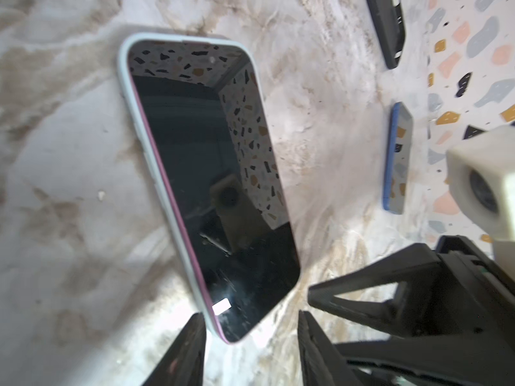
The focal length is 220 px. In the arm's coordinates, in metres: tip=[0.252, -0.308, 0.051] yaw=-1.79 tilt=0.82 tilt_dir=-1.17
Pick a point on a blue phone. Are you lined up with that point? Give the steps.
Blue phone: at (398, 157)
Going straight down, the gripper lands at: (215, 304)
Error right in the image ≈ 0.303 m
Error up in the image ≈ 0.106 m
Image right, in the arm's axes = (cos(yaw), sin(yaw)) = (cos(-1.79), sin(-1.79)) = (-0.217, -0.976)
Image up, in the arm's axes = (-sin(yaw), cos(yaw)) = (0.976, -0.217)
Move = error right * image right + error up * image up = 0.303 * (-0.217, -0.976) + 0.106 * (0.976, -0.217) = (0.038, -0.319) m
Goal = tip + move = (0.252, -0.308) + (0.038, -0.319) = (0.290, -0.627) m
Distance to move = sqrt(0.038^2 + (-0.319)^2) = 0.321 m
Lined up (within 0.02 m)? 0.321 >= 0.02, so no
